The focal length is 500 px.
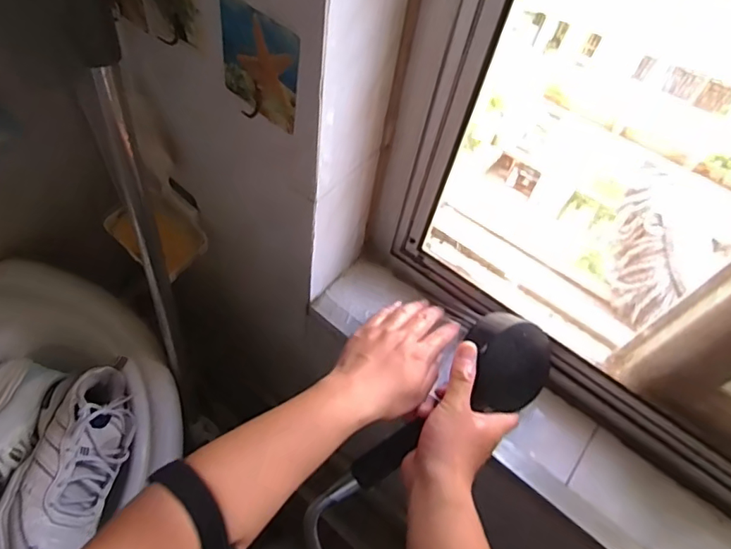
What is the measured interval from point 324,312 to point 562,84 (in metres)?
0.604

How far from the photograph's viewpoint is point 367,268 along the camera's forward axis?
608 mm

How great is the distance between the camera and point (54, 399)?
63.5 centimetres

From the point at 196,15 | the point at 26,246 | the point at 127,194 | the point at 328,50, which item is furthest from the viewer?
the point at 26,246

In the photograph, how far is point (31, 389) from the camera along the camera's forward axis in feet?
2.094

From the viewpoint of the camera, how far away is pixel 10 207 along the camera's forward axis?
631 millimetres

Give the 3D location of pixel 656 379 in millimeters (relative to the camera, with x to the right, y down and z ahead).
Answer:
(244, 88, 478)

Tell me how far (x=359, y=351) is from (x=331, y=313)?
100mm

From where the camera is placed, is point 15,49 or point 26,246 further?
point 26,246

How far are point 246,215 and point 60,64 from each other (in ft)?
0.982

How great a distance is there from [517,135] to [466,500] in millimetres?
600

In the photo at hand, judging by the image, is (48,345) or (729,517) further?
(48,345)

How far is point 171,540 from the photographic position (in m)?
0.308

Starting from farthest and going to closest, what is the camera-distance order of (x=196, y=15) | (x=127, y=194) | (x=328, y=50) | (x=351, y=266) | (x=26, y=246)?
(x=26, y=246) > (x=351, y=266) > (x=127, y=194) > (x=196, y=15) > (x=328, y=50)

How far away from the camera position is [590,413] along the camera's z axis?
0.546 m

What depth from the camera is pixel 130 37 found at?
1.448 ft

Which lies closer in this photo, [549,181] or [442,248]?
[442,248]

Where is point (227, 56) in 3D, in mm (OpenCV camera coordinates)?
(-108, -169, 366)

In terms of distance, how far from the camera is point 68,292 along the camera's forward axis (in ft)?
2.313

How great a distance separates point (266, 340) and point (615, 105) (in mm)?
668

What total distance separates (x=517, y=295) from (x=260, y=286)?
0.318 meters

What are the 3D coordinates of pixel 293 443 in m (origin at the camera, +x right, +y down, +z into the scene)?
(-0.057, 0.126, 0.383)

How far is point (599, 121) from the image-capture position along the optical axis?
87.9 cm
